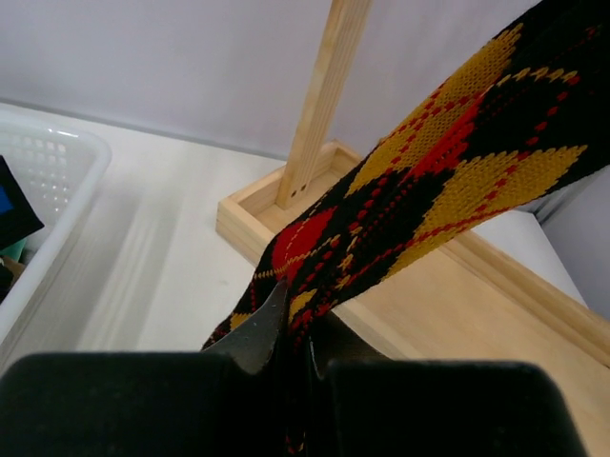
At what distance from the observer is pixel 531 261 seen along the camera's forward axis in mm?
575

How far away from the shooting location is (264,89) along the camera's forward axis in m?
0.536

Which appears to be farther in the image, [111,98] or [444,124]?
[111,98]

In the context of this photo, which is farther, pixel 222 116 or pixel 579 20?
pixel 222 116

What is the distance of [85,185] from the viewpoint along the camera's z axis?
0.318 metres

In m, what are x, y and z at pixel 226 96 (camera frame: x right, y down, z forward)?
(-0.115, -0.198, 0.545)

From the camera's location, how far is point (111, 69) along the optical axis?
0.516 metres

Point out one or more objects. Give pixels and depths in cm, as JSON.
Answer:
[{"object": "diamond sock", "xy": [448, 152], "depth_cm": 9.3}]

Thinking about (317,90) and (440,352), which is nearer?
(317,90)

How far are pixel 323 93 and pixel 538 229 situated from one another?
480 millimetres

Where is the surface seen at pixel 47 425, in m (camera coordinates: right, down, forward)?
(-0.021, 0.016, 0.030)

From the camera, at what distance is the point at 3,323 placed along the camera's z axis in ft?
0.753

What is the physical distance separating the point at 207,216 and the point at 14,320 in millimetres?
257

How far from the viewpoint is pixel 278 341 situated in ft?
0.275

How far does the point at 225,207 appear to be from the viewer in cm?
41.8

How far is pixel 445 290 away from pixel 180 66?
46.9cm

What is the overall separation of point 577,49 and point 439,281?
0.437m

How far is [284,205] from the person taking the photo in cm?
49.8
